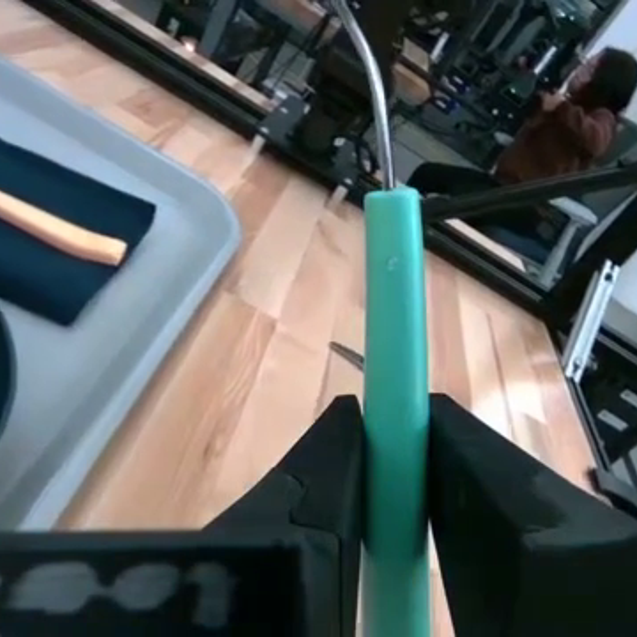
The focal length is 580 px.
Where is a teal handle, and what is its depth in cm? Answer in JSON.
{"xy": [395, 600], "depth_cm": 8.8}
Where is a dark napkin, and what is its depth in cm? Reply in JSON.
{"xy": [48, 282], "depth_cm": 30.7}
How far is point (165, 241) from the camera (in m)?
0.409
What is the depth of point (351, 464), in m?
0.076
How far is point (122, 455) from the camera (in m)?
0.265
